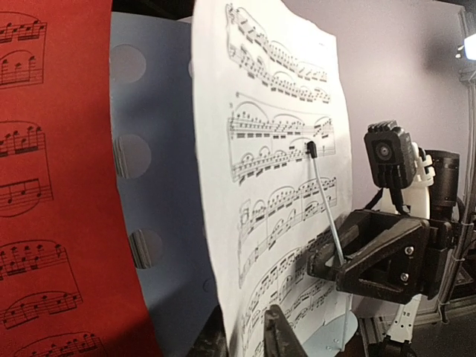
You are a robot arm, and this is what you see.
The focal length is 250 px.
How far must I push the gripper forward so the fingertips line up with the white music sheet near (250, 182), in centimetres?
around 4.2 cm

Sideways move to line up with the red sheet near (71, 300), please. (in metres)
left by 0.074 m

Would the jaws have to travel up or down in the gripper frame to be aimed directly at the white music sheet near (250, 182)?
up

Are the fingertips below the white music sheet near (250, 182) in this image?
yes

